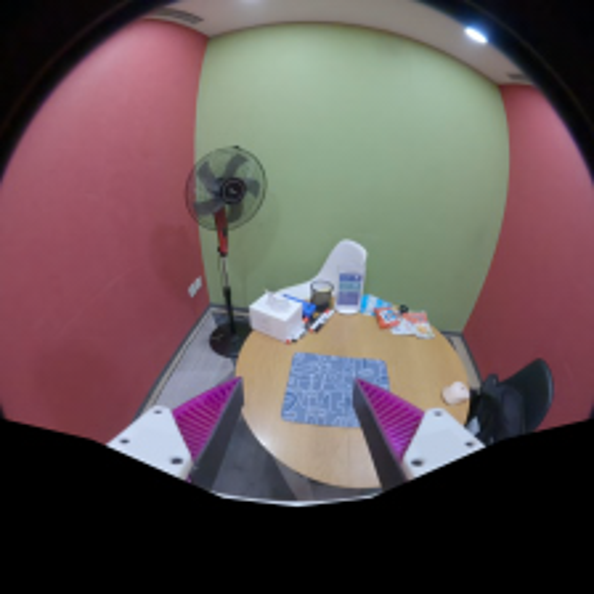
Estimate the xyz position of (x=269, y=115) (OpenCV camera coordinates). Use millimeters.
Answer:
(-183, -1169, 1149)

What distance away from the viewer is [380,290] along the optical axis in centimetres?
173.6

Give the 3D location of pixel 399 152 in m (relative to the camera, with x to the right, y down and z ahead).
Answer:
(0.654, -0.925, 1.173)

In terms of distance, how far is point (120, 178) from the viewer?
0.762m

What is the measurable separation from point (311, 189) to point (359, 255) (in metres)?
0.557

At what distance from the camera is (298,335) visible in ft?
2.582

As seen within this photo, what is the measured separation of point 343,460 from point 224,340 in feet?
4.494

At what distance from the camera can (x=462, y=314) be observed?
1706 millimetres

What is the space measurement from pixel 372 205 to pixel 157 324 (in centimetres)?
162.3

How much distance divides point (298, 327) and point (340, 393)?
292 mm

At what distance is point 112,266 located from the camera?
0.868 metres

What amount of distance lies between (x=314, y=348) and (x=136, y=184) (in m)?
1.195

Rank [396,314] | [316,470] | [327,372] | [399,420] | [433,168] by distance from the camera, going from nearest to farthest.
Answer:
[399,420], [316,470], [327,372], [396,314], [433,168]

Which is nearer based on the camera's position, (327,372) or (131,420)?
(327,372)

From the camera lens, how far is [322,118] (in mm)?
1130

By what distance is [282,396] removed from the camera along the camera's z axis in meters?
0.592

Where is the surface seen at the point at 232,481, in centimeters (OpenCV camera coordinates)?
(-33.8, 95.7, 86.6)

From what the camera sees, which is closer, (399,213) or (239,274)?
(399,213)

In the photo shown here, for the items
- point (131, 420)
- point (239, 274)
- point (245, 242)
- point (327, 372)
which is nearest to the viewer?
point (327, 372)

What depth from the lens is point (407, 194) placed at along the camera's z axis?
132.0cm

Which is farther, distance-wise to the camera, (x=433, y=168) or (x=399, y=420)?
(x=433, y=168)

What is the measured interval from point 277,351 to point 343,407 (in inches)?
11.14

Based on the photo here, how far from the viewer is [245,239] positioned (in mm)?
1665
